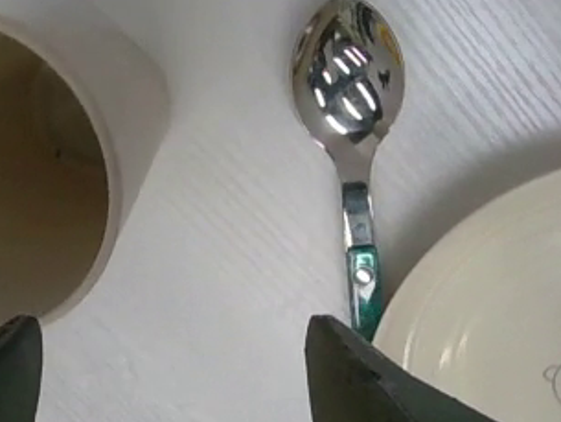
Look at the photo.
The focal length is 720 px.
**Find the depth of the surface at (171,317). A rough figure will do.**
13 inches

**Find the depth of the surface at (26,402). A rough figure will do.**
5 inches

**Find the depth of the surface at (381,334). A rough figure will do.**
12 inches

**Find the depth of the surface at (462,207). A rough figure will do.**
12 inches

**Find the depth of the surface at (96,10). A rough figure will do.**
11 inches

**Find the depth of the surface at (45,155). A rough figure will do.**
12 inches

